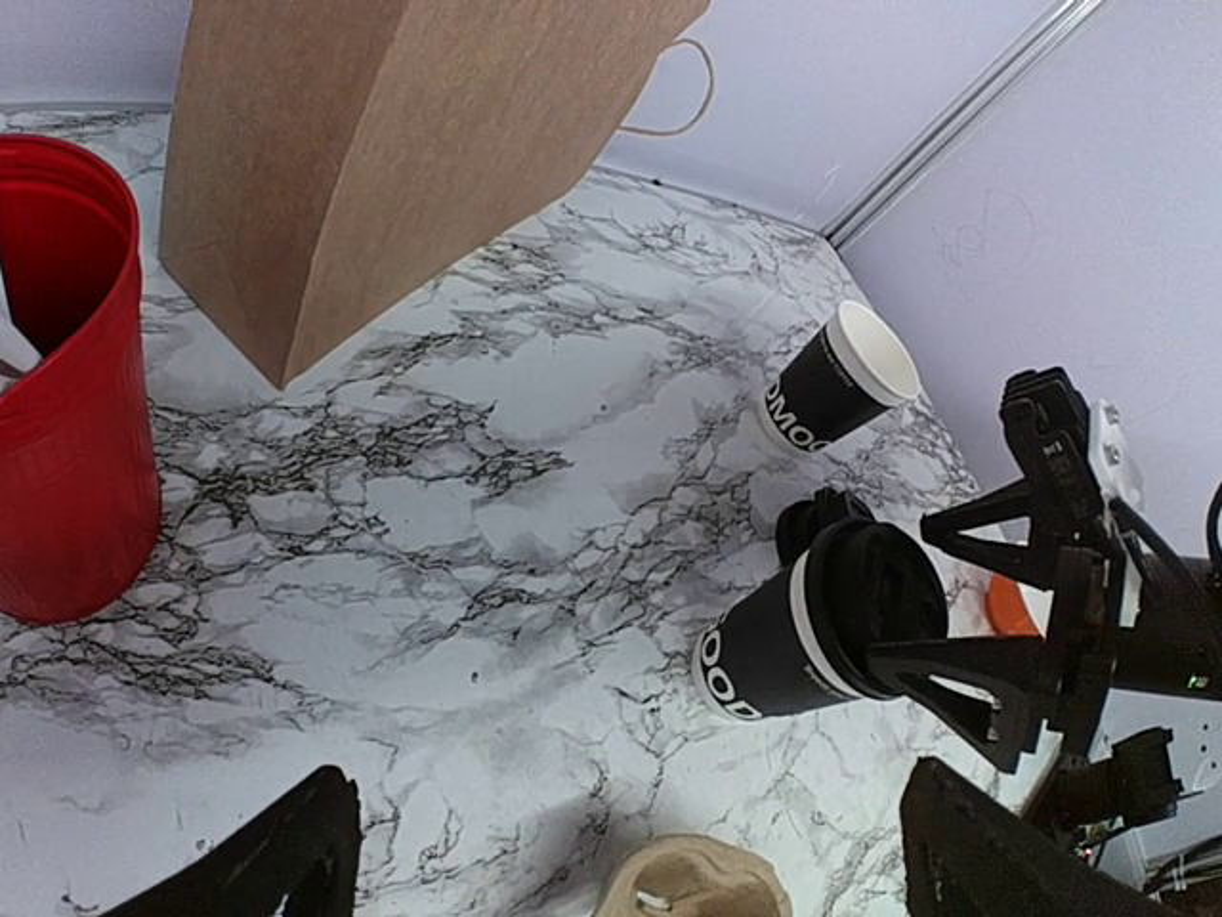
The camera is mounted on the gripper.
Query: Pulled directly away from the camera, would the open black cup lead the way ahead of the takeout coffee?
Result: yes
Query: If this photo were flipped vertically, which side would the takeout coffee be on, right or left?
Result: right
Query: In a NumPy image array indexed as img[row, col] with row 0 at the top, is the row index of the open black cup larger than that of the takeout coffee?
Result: no
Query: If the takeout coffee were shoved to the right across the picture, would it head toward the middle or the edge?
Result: the edge
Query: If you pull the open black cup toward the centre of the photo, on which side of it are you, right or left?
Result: left
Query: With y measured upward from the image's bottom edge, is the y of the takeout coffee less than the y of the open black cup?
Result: yes
